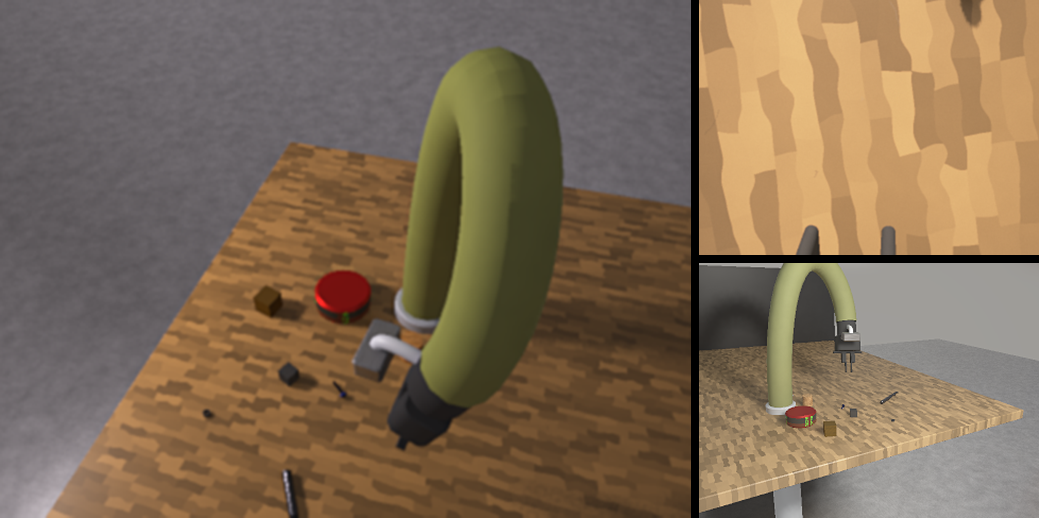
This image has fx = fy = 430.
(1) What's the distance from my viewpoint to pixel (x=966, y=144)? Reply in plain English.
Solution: 7.8 inches or so.
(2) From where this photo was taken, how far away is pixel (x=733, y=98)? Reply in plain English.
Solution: 7.7 inches or so.
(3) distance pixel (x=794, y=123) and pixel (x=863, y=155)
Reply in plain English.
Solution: My estimate is 1.3 inches.
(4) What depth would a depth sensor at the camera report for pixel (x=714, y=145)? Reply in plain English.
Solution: I'd estimate 7.7 inches.
